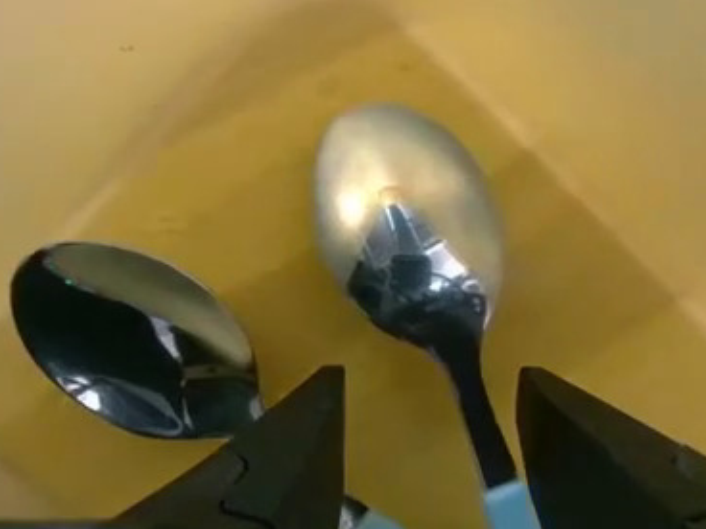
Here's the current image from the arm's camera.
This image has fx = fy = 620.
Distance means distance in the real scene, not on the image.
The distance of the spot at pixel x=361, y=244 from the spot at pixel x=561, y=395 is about 39 mm.
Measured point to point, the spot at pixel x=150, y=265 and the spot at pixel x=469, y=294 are 52 mm apart.
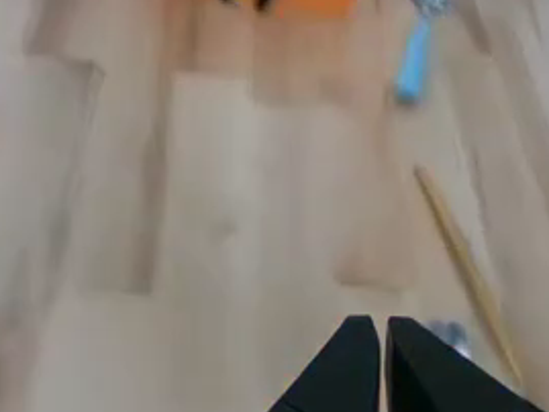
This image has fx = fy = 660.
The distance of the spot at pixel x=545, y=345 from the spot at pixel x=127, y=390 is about 206 mm.
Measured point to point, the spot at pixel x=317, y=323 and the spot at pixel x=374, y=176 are 104 mm apart.
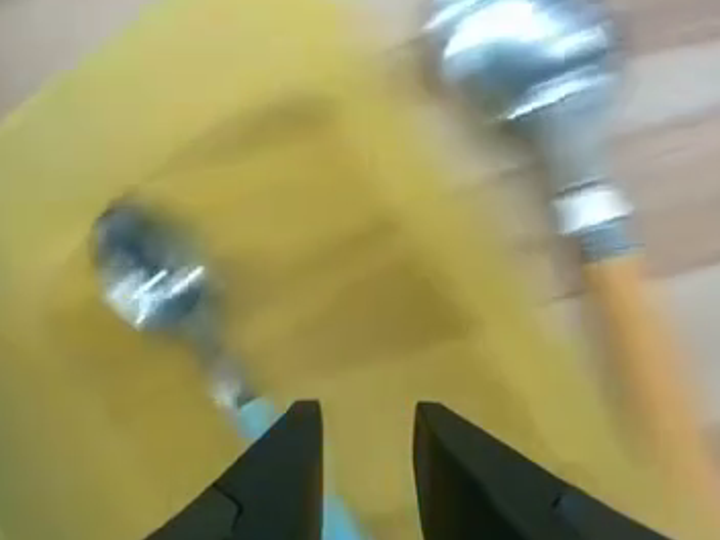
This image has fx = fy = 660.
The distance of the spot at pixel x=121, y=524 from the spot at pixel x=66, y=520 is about 18 mm.
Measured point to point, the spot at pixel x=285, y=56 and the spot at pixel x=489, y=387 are 116 mm apart.
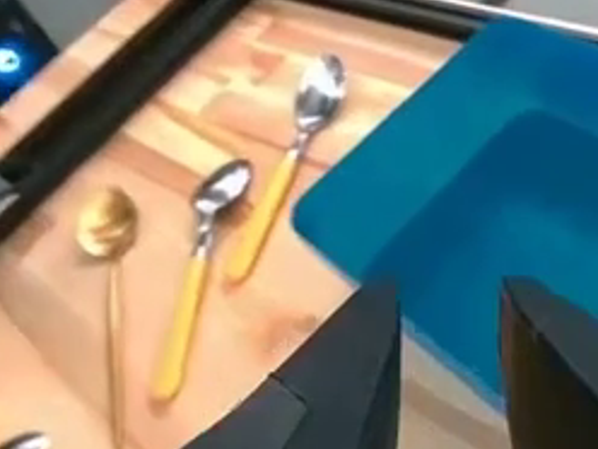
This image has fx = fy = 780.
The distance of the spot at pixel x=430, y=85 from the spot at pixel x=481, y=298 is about 135 mm.
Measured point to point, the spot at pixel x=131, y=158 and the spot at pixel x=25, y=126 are 166 mm apart.
